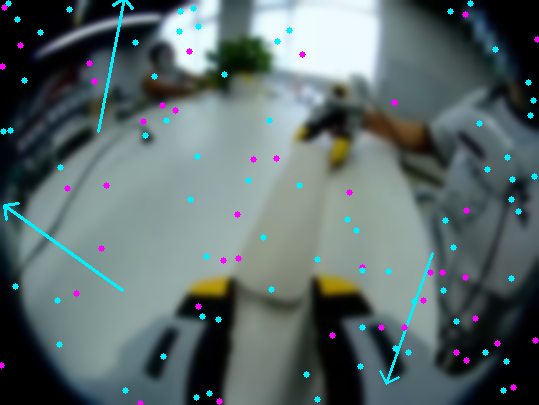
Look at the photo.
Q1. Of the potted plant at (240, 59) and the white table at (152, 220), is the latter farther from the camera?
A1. No

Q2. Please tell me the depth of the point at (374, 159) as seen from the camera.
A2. ~33cm

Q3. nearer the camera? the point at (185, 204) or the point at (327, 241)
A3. The point at (327, 241)

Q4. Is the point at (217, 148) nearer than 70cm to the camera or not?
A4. Yes

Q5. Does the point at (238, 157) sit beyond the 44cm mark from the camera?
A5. No

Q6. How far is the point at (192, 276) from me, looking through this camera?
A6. ~13cm

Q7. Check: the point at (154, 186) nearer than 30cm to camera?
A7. Yes

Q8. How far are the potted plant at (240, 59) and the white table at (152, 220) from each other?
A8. ~90cm

